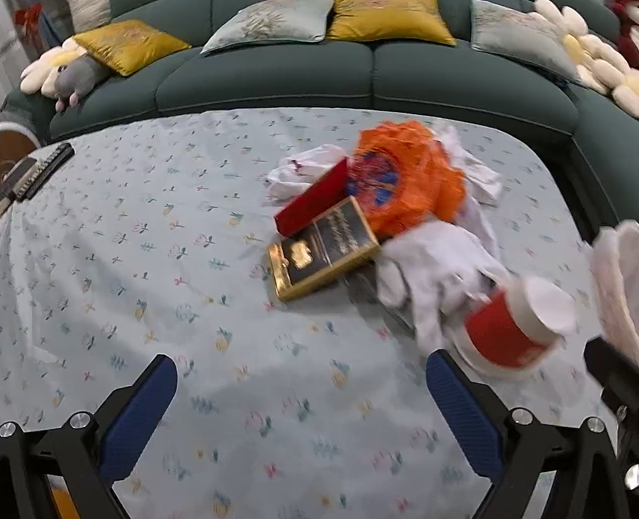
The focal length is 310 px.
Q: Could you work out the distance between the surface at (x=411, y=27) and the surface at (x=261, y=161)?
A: 82.3 cm
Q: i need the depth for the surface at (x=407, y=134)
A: 25.3 cm
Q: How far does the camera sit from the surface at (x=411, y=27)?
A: 75.2 cm
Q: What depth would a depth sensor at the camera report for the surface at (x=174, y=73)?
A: 83.4 cm
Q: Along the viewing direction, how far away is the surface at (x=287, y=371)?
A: 22.1 cm
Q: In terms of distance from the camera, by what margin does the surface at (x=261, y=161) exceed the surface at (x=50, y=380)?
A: 17.3 cm
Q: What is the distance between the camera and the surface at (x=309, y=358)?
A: 22.7 cm
